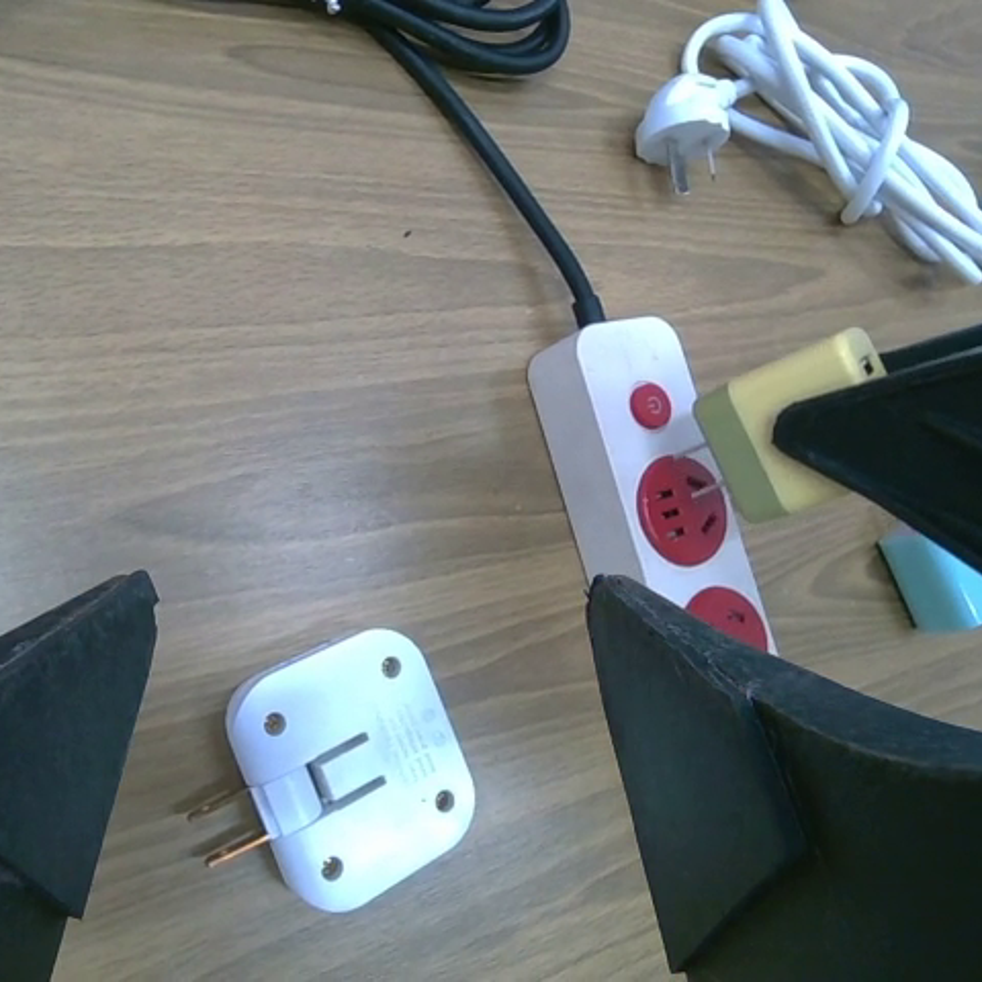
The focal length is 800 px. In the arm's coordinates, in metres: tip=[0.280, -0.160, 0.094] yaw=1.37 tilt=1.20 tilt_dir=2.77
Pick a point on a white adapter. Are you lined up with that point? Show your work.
White adapter: pixel (350, 768)
Where the gripper would land if lowered straight down: (260, 636)
Error right in the picture ≈ 0.022 m
Error up in the picture ≈ -0.035 m
Picture right, in the arm's axes = (cos(yaw), sin(yaw)) = (cos(1.37), sin(1.37)) = (0.199, 0.980)
Picture up, in the arm's axes = (-sin(yaw), cos(yaw)) = (-0.980, 0.199)
Move = error right × picture right + error up × picture up = 0.022 × (0.199, 0.980) + (-0.035) × (-0.980, 0.199) = (0.039, 0.015) m
Target = tip + move = (0.280, -0.160) + (0.039, 0.015) = (0.319, -0.145) m
Length of the move = √(0.039² + 0.015²) = 0.042 m
Lined up (within 0.02 m)? 0.042 ≥ 0.02, so no
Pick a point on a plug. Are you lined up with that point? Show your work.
Plug: pixel (741, 436)
Where the gripper would land if lowered straight down: (260, 636)
Error right in the picture ≈ 0.117 m
Error up in the picture ≈ 0.052 m
Picture right, in the arm's axes = (cos(yaw), sin(yaw)) = (cos(1.37), sin(1.37)) = (0.199, 0.980)
Picture up, in the arm's axes = (-sin(yaw), cos(yaw)) = (-0.980, 0.199)
Move = error right × picture right + error up × picture up = 0.117 × (0.199, 0.980) + 0.052 × (-0.980, 0.199) = (-0.028, 0.125) m
Target = tip + move = (0.280, -0.160) + (-0.028, 0.125) = (0.252, -0.035) m
Length of the move = √((-0.028)² + 0.125²) = 0.128 m
Lined up (within 0.02 m)? 0.128 ≥ 0.02, so no
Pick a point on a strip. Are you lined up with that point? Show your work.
Strip: pixel (614, 369)
Where the gripper would land if lowered straight down: (260, 636)
Error right in the picture ≈ 0.106 m
Error up in the picture ≈ 0.087 m
Picture right, in the arm's axes = (cos(yaw), sin(yaw)) = (cos(1.37), sin(1.37)) = (0.199, 0.980)
Picture up, in the arm's axes = (-sin(yaw), cos(yaw)) = (-0.980, 0.199)
Move = error right × picture right + error up × picture up = 0.106 × (0.199, 0.980) + 0.087 × (-0.980, 0.199) = (-0.064, 0.121) m
Target = tip + move = (0.280, -0.160) + (-0.064, 0.121) = (0.216, -0.039) m
Length of the move = √((-0.064)² + 0.121²) = 0.137 m
Lined up (within 0.02 m)? 0.137 ≥ 0.02, so no
